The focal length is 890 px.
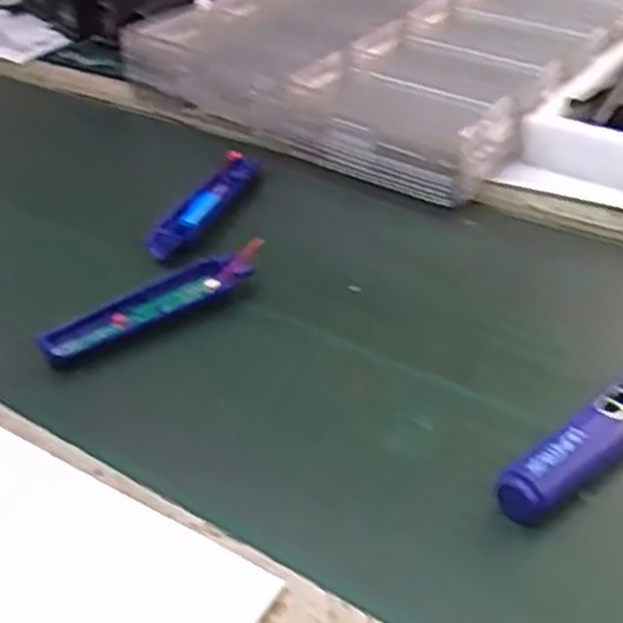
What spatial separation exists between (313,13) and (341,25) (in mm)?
52

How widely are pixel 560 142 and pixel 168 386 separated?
0.399 metres

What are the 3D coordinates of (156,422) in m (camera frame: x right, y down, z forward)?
(-0.117, 0.083, 0.670)

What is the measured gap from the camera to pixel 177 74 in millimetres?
928

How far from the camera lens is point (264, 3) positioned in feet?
3.567

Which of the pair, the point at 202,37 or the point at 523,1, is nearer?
the point at 202,37

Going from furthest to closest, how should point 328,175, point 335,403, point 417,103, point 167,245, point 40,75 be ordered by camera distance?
point 40,75 > point 417,103 > point 328,175 > point 167,245 > point 335,403

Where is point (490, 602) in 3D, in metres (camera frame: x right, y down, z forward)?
(0.099, 0.162, 0.506)

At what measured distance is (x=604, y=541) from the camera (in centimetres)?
51.6

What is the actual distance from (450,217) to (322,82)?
222mm

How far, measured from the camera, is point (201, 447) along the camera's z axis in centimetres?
66.1

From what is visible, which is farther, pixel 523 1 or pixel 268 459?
pixel 523 1

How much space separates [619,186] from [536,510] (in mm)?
367

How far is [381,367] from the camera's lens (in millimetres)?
646

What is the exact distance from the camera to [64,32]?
1.160 m

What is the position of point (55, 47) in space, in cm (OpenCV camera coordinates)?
(-32.9, -34.0, 112.7)

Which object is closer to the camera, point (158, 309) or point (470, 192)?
point (158, 309)

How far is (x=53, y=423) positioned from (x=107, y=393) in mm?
49

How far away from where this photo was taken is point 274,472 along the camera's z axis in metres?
0.642

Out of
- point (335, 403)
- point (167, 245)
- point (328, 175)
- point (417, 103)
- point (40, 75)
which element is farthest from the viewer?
point (40, 75)

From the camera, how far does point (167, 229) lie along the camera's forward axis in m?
0.746

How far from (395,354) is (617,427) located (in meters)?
0.172

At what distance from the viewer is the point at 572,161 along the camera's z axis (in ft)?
2.551
